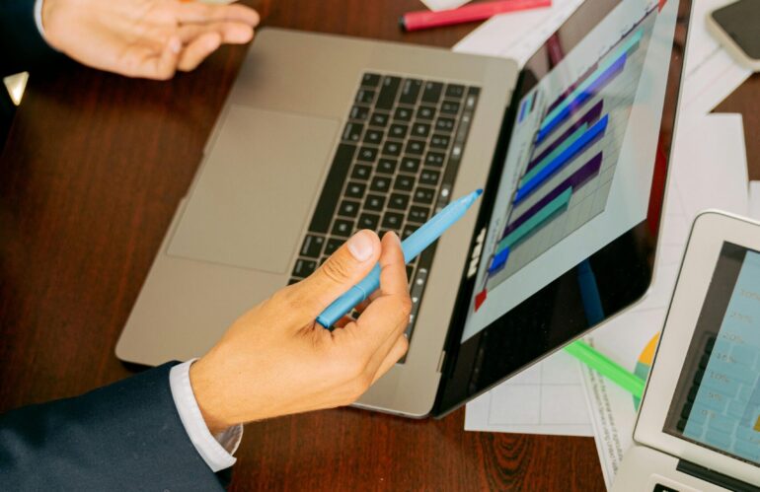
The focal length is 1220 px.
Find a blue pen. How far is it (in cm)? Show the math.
Location: (410, 254)
Endpoints: (321, 323), (481, 189)
Apparent span = √((481 − 321)² + (323 − 189)²) = 209 px
Actual span ≈ 14.3 cm
Distance from the camera = focal length × actual span ÷ apparent span = 1220 × 14.3 ÷ 209 = 83.5 cm
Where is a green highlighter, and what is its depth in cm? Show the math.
Location: (606, 367)
Endpoints: (570, 344), (643, 391)
Apparent span = √((643 − 570)² + (391 − 344)²) = 87 px
Actual span ≈ 6.5 cm
Distance from the camera = focal length × actual span ÷ apparent span = 1220 × 6.5 ÷ 87 = 91.1 cm
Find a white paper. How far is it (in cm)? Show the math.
Location: (535, 401)
Endpoints: (465, 417), (582, 391)
Apparent span = √((582 − 465)² + (417 − 391)²) = 120 px
Actual span ≈ 9.0 cm
Distance from the camera = focal length × actual span ÷ apparent span = 1220 × 9.0 ÷ 120 = 91.5 cm
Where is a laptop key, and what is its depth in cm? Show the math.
Location: (332, 188)
Endpoints: (316, 232), (347, 144)
Apparent span = √((347 − 316)² + (232 − 144)²) = 93 px
Actual span ≈ 7.9 cm
Distance from the camera = focal length × actual span ÷ apparent span = 1220 × 7.9 ÷ 93 = 103.6 cm
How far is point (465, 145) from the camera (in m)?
1.047
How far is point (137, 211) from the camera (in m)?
1.054
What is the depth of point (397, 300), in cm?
82.2
